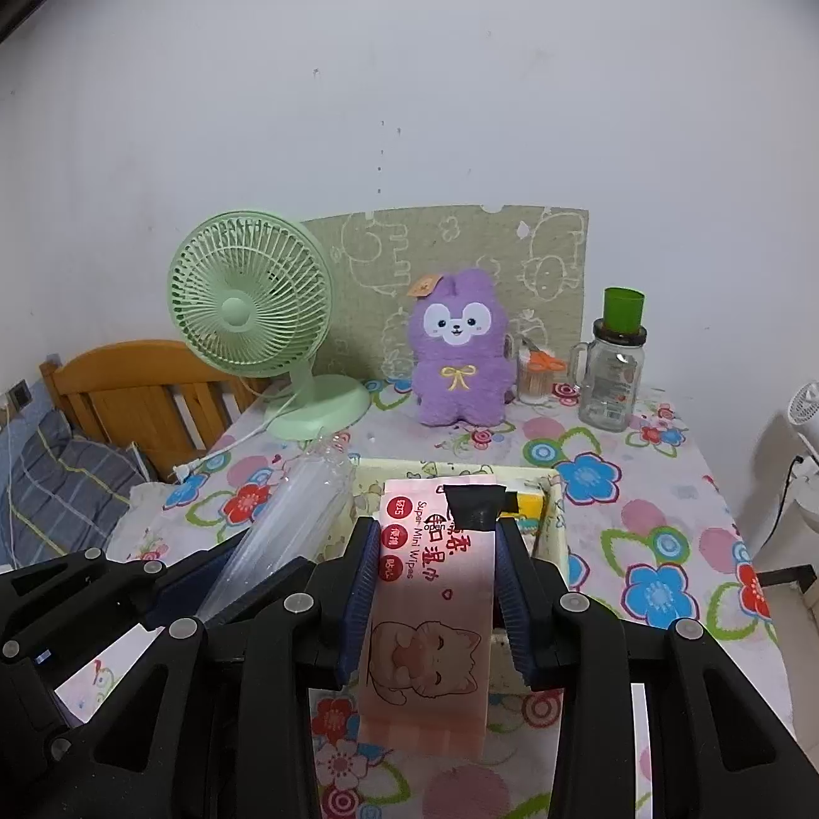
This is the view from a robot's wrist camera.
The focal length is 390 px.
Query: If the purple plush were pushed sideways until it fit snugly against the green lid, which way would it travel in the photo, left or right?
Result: Right
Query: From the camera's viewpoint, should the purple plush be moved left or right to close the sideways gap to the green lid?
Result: Right
